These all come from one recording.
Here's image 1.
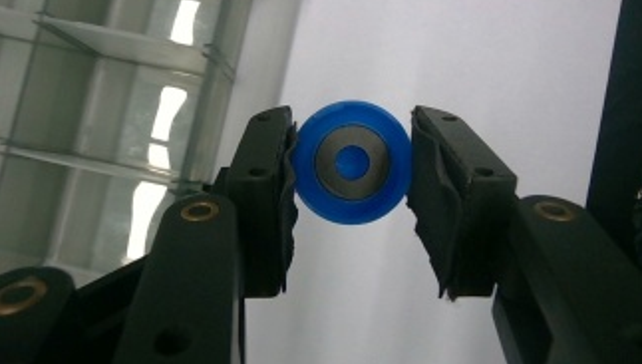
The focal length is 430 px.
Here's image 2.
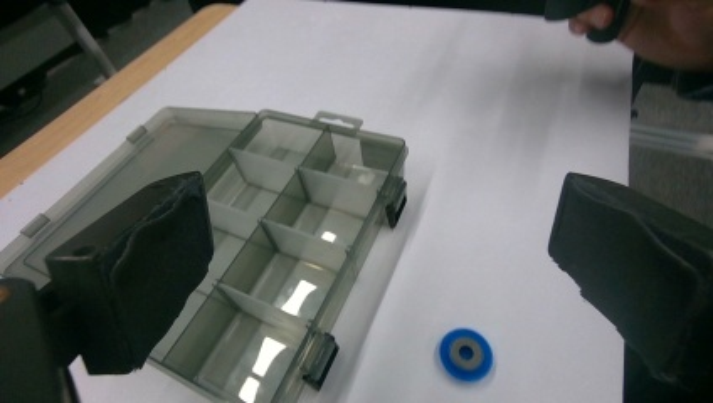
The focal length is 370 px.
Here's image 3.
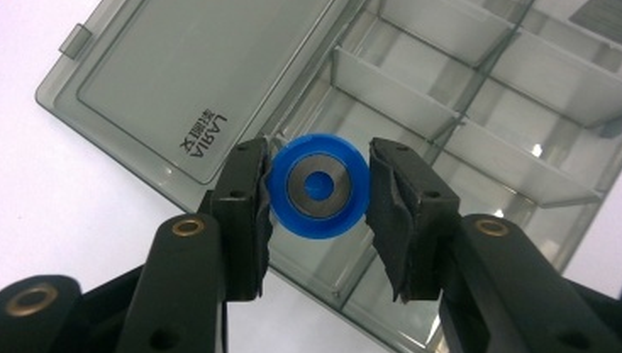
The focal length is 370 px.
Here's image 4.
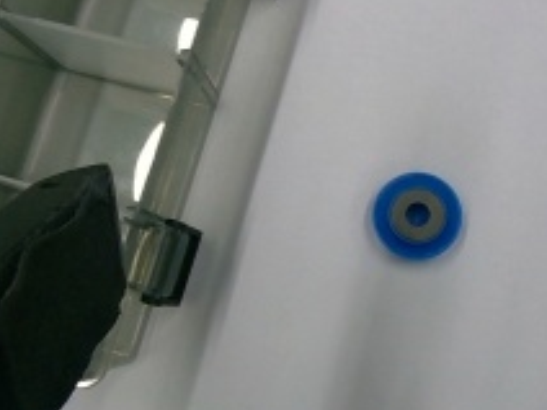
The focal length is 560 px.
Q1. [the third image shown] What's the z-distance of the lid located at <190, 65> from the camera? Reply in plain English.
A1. The distance from the camera to the lid located at <190, 65> is 8.3in.

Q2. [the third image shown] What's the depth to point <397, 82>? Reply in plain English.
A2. The photo places point <397, 82> at a depth of 6.5in.

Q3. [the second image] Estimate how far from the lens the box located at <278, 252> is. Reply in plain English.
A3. The photo places the box located at <278, 252> at a depth of 10.5in.

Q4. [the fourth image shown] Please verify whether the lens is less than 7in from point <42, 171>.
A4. no

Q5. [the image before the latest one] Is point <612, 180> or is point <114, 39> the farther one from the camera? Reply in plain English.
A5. Between point <612, 180> and point <114, 39>, the one lying at greater depth is point <114, 39>.

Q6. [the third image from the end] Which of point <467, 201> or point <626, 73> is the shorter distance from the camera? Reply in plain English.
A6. In the depth comparison of point <467, 201> and point <626, 73>, the closer one is point <467, 201>.

